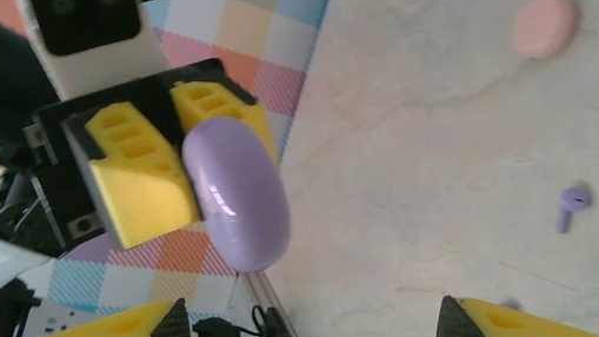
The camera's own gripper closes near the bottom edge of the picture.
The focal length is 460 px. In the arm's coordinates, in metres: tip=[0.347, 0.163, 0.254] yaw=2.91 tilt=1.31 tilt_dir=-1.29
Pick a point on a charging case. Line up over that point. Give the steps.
Charging case: at (237, 191)
Where the gripper would land: right of the image
Offset right in the image ≈ -0.030 m
Offset up in the image ≈ 0.040 m
Image right, in the arm's axes = (cos(yaw), sin(yaw)) = (cos(2.91), sin(2.91)) = (-0.973, 0.230)
Image up, in the arm's axes = (-sin(yaw), cos(yaw)) = (-0.230, -0.973)
Move = offset right × image right + offset up × image up = -0.030 × (-0.973, 0.230) + 0.040 × (-0.230, -0.973) = (0.020, -0.046) m
New position = tip + move = (0.347, 0.163) + (0.020, -0.046) = (0.367, 0.117) m
Distance to move = √(0.020² + (-0.046)²) = 0.050 m
Lined up to begin with (within 0.02 m)? 0.050 ≥ 0.02, so no
